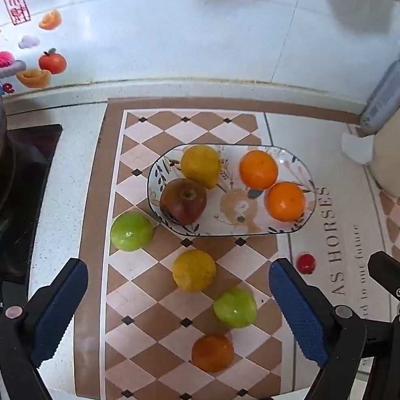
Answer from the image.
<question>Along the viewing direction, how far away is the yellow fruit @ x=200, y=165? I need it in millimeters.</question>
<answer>354 mm</answer>
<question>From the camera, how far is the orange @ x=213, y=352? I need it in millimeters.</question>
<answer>254 mm</answer>
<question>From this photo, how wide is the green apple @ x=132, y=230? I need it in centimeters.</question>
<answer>6.4 cm</answer>
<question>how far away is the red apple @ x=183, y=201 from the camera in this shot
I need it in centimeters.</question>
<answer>32.7 cm</answer>
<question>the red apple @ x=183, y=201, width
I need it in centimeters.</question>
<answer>6.1 cm</answer>
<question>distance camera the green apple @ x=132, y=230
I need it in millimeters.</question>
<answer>329 mm</answer>
